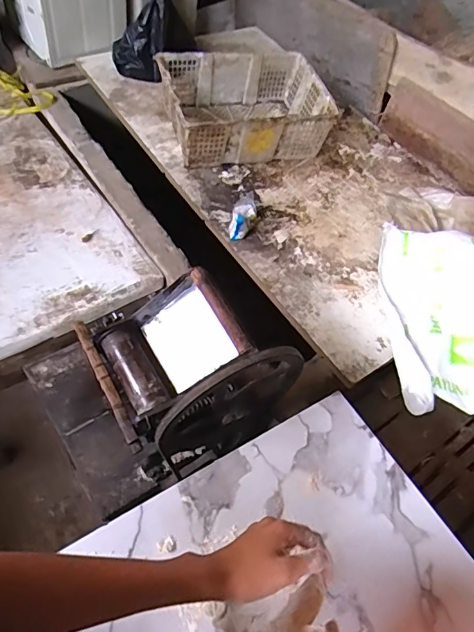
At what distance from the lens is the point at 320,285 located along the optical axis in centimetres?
119.6

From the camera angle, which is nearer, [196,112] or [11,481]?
[11,481]

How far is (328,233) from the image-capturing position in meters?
1.306

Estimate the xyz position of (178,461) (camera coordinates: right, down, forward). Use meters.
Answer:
(-0.111, 0.275, 0.901)

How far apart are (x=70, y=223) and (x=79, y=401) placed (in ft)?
1.686

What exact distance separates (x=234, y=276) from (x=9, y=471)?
3.114 feet

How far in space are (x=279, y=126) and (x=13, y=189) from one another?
0.748 metres

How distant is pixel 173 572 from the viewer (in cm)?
42.7

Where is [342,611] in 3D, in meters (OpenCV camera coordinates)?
(0.132, 0.371, 0.598)

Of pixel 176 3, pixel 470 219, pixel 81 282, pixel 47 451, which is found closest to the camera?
pixel 81 282

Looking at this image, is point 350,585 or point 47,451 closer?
point 350,585

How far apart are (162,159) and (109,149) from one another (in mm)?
182

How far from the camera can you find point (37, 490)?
4.536 feet

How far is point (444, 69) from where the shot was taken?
55.15 inches

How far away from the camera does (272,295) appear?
3.782 ft

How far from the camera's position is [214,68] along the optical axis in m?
1.467

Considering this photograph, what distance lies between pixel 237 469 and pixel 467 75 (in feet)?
4.305

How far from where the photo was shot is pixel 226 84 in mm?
1534

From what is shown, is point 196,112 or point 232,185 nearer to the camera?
point 232,185

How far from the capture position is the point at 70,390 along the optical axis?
0.953 m

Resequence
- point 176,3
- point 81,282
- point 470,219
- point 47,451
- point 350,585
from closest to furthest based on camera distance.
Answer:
1. point 350,585
2. point 81,282
3. point 470,219
4. point 47,451
5. point 176,3

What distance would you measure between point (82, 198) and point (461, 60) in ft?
3.749

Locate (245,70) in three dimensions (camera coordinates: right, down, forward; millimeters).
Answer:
(25, -773, 1503)
